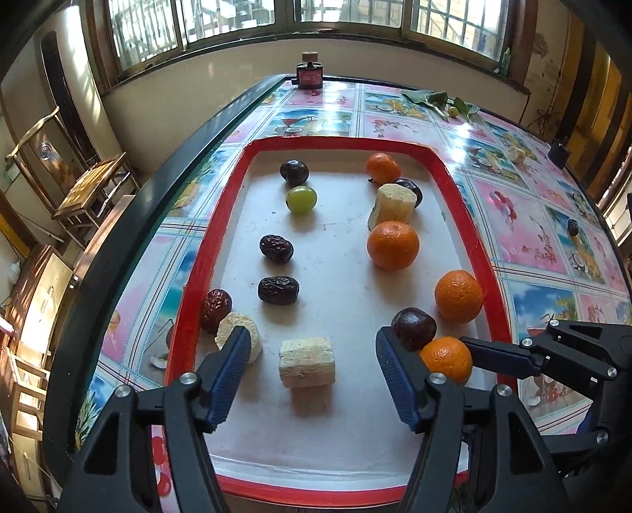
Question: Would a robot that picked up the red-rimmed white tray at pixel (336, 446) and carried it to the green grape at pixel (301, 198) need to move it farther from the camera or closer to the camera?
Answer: farther

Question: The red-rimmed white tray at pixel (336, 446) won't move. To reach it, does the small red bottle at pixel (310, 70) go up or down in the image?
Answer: down

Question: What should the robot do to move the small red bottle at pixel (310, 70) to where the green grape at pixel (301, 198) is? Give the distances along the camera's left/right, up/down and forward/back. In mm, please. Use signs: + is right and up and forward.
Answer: (-4, -355, -197)

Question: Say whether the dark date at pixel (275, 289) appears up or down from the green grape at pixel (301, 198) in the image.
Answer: down

